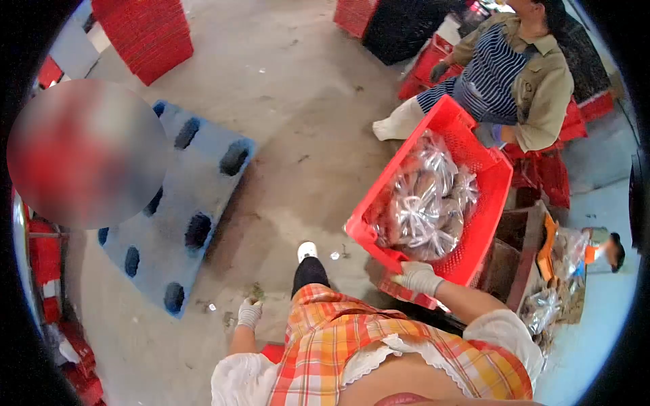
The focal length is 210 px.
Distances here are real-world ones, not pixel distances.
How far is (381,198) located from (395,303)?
0.861 m

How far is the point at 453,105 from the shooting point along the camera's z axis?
58.6 cm

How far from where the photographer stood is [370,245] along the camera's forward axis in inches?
18.98

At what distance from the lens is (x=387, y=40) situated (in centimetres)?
135.5

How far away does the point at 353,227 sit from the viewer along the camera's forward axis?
0.489 m

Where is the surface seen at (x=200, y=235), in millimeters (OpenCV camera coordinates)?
(-684, 175, 934)

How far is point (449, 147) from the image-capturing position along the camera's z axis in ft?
2.353

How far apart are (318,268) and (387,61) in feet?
5.383

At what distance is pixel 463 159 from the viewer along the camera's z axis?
72.0cm

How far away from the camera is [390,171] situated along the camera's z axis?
1.719 ft

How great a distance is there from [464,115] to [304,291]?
836 mm

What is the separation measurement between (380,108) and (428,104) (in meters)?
0.553

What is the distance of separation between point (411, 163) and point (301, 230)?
789 millimetres

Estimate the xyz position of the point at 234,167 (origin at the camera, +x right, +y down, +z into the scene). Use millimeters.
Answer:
(-524, -193, 1052)

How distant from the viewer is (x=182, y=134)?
988 mm

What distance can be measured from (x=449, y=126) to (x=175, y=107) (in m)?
1.540

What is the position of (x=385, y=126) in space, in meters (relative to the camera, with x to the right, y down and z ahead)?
(0.348, -0.470, 1.202)

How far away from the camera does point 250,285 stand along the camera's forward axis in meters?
1.150
